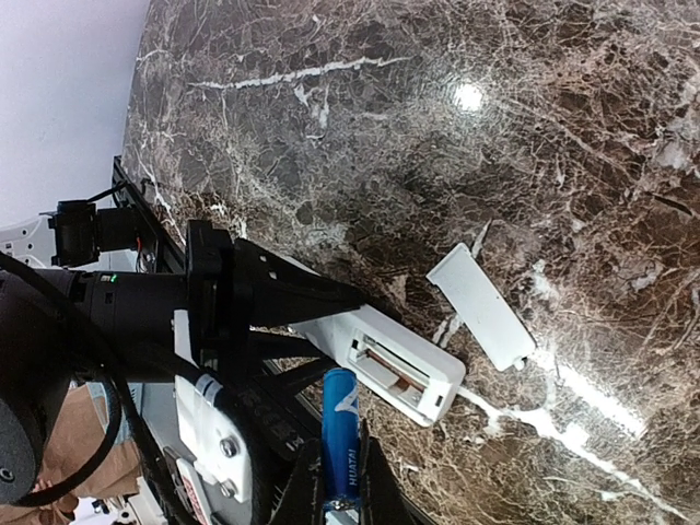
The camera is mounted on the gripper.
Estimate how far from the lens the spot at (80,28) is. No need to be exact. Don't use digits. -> Forty-two centimetres.
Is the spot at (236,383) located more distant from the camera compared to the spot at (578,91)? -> Yes.
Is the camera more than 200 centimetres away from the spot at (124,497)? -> No.
